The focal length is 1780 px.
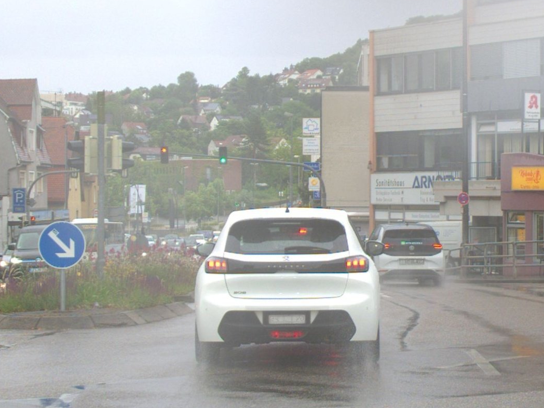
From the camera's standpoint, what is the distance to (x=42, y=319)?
875 inches

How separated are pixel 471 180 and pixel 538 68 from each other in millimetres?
9916

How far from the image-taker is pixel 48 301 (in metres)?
22.9

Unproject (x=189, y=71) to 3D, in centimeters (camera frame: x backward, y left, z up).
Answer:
(-2244, 104, 165)

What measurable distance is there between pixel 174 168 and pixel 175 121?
60 cm

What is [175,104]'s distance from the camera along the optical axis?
73.8 feet

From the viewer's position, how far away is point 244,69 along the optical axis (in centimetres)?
2245

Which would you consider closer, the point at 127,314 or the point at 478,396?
the point at 478,396

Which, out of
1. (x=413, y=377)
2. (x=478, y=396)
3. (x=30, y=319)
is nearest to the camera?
(x=478, y=396)

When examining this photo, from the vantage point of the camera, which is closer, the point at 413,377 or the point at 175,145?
the point at 413,377

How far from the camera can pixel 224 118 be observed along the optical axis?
22520 mm

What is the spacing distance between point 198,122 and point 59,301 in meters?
2.97

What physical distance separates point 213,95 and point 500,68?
191 feet

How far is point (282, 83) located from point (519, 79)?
48006 millimetres

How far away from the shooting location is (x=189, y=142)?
74.0ft

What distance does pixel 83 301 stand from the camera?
74.6 ft

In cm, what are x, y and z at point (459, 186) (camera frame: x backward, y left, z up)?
(-7046, -744, 68)

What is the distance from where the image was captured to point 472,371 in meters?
15.7

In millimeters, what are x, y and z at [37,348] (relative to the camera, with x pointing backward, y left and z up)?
(-18909, 2498, -1524)

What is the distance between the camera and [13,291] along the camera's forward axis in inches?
962

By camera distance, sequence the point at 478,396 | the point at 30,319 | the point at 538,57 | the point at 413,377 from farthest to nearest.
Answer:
1. the point at 538,57
2. the point at 30,319
3. the point at 413,377
4. the point at 478,396

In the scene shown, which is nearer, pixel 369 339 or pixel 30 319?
pixel 369 339

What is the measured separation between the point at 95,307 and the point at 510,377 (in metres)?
8.64
